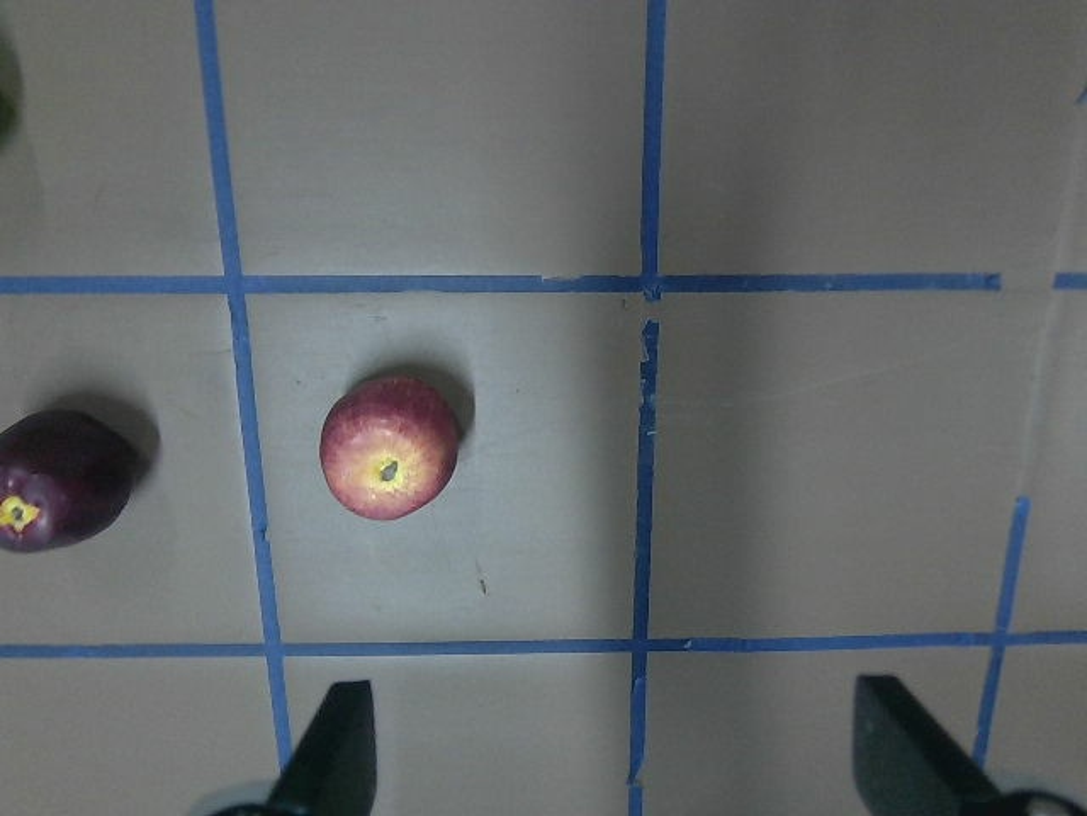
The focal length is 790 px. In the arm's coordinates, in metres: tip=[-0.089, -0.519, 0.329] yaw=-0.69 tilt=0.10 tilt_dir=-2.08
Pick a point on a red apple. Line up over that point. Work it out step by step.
Red apple: at (391, 434)
Going straight down, the gripper lands at: (562, 393)
Offset right in the image ≈ -0.091 m
Offset up in the image ≈ -0.008 m
Image right, in the arm's axes = (cos(yaw), sin(yaw)) = (cos(-0.69), sin(-0.69)) = (0.771, -0.637)
Image up, in the arm's axes = (-sin(yaw), cos(yaw)) = (0.637, 0.771)
Move = offset right × image right + offset up × image up = -0.091 × (0.771, -0.637) + (-0.008) × (0.637, 0.771) = (-0.075, 0.052) m
Target = tip + move = (-0.089, -0.519) + (-0.075, 0.052) = (-0.164, -0.467) m
Distance to move = √((-0.075)² + 0.052²) = 0.091 m
Already lined up (within 0.02 m)? 0.091 ≥ 0.02, so no
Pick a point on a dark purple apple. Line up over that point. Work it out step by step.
Dark purple apple: at (65, 466)
Going straight down, the gripper lands at: (562, 393)
Offset right in the image ≈ -0.263 m
Offset up in the image ≈ -0.022 m
Image right, in the arm's axes = (cos(yaw), sin(yaw)) = (cos(-0.69), sin(-0.69)) = (0.771, -0.637)
Image up, in the arm's axes = (-sin(yaw), cos(yaw)) = (0.637, 0.771)
Move = offset right × image right + offset up × image up = -0.263 × (0.771, -0.637) + (-0.022) × (0.637, 0.771) = (-0.217, 0.151) m
Target = tip + move = (-0.089, -0.519) + (-0.217, 0.151) = (-0.306, -0.368) m
Distance to move = √((-0.217)² + 0.151²) = 0.264 m
Already lined up (within 0.02 m)? 0.264 ≥ 0.02, so no
